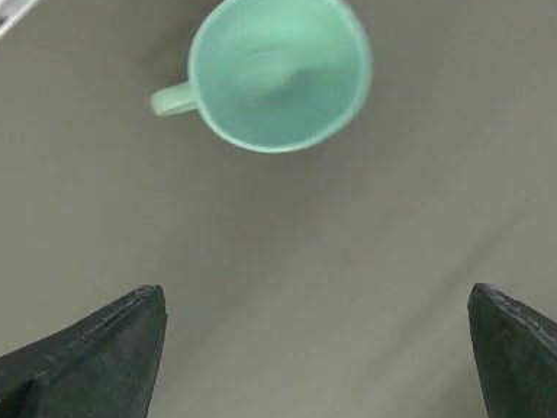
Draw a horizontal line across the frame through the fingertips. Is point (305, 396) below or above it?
In the frame, point (305, 396) is below the fingertips.
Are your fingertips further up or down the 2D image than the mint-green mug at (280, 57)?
In the 2D image, the fingertips appear further down.
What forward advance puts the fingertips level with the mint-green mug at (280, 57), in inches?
Around 8.5in forward.
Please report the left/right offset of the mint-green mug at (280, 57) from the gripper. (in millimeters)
That's 22mm left.
